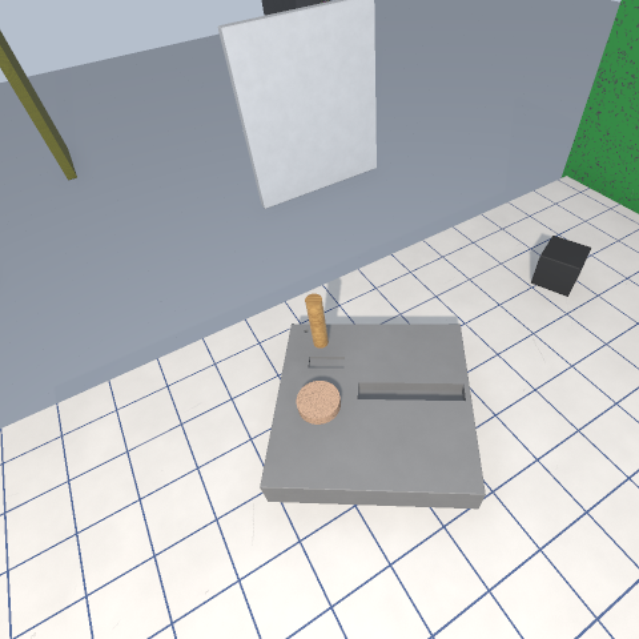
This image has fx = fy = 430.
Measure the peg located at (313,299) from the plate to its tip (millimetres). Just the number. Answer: 65
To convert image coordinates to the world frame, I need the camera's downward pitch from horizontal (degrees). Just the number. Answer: 48
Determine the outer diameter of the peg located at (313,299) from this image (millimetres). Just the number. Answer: 16
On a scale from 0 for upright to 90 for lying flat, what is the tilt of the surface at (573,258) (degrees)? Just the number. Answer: 88
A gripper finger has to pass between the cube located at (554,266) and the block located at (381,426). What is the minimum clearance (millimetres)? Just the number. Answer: 143
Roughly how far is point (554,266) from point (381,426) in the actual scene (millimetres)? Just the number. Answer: 294
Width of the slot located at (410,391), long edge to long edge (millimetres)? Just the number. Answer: 19
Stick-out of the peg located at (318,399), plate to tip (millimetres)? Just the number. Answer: 11
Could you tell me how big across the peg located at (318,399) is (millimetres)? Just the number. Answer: 41
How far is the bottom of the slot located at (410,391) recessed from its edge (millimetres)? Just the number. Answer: 13
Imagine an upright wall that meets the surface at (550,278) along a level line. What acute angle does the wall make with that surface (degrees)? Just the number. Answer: 0
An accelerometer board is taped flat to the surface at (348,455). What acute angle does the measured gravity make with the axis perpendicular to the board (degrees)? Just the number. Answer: 0
